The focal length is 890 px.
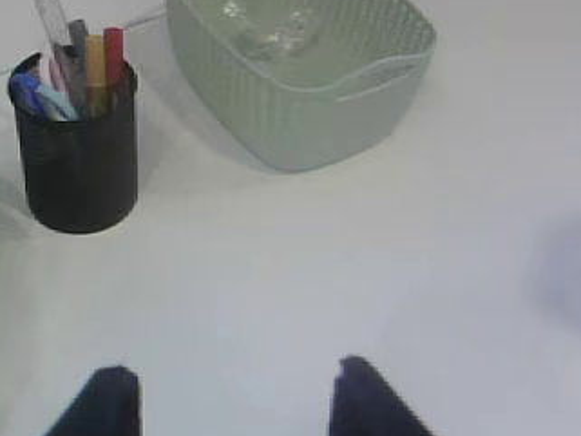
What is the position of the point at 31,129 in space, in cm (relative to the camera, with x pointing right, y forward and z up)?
(-16.6, 55.8, 5.7)

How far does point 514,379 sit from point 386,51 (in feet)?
0.963

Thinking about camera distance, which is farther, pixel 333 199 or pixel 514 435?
pixel 333 199

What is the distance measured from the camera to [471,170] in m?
0.692

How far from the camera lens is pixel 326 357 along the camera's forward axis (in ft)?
1.839

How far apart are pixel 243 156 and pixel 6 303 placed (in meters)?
0.213

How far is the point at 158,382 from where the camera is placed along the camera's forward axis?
1.757 feet

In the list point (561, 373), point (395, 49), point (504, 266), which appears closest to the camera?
point (561, 373)

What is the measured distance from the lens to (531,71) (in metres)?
0.788

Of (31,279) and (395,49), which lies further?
(395,49)

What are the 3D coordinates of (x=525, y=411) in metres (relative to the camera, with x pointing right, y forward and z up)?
(0.139, 0.549, -0.115)

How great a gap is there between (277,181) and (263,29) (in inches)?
6.26

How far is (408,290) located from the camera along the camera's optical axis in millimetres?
605

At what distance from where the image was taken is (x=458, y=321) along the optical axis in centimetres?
59.1

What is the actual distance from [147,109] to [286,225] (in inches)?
6.41

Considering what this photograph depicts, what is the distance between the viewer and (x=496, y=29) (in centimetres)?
82.7

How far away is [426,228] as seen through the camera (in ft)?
2.118

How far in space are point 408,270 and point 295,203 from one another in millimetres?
95

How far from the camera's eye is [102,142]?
0.564 meters

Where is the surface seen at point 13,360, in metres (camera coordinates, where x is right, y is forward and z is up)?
(-0.169, 0.536, -0.087)

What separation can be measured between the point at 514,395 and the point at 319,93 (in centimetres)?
23.1

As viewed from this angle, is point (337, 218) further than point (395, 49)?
No

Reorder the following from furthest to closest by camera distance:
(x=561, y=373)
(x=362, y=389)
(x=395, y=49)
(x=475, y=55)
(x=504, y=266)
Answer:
(x=475, y=55) > (x=395, y=49) > (x=504, y=266) > (x=561, y=373) > (x=362, y=389)
